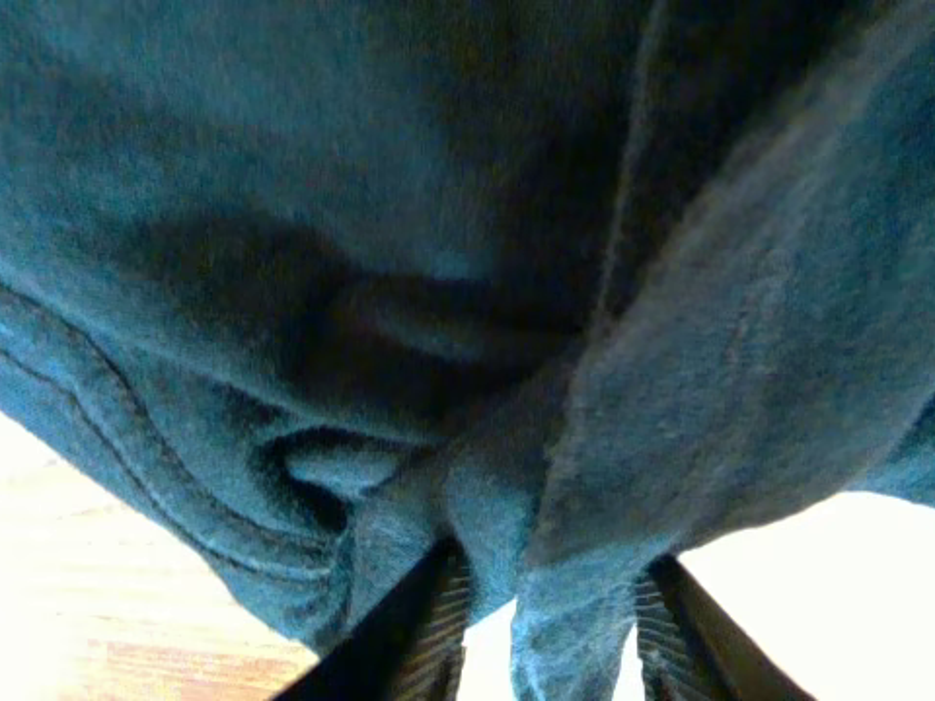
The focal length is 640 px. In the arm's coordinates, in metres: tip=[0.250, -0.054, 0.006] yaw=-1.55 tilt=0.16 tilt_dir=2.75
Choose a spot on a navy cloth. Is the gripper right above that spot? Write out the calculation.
Navy cloth: pixel (558, 281)
Going straight down, the gripper lands at: (551, 575)
Gap right in the picture ≈ -0.001 m
Gap up in the picture ≈ 0.043 m
Picture right, in the arm's axes = (cos(yaw), sin(yaw)) = (cos(-1.55), sin(-1.55)) = (0.021, -1.000)
Picture up, in the arm's axes = (-sin(yaw), cos(yaw)) = (1.000, 0.021)
Move = gap right × picture right + gap up × picture up = -0.001 × (0.021, -1.000) + 0.043 × (1.000, 0.021) = (0.043, 0.002) m
Goal = tip + move = (0.250, -0.054) + (0.043, 0.002) = (0.293, -0.052) m
Distance to move = √(0.043² + 0.002²) = 0.043 m
Lined up (within 0.02 m)? 0.043 ≥ 0.02, so no
